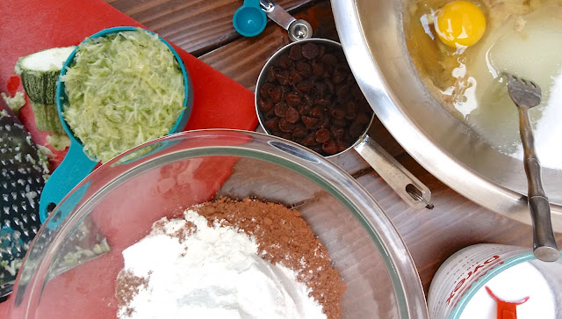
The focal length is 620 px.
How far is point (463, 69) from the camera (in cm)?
44.9
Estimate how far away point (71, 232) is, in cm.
41.9
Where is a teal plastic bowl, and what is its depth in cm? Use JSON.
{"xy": [76, 151], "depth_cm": 43.8}
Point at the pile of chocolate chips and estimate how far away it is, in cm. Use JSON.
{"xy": [313, 98], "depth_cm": 43.6}
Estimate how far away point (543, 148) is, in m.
0.435
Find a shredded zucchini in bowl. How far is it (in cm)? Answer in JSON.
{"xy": [122, 92], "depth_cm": 42.7}
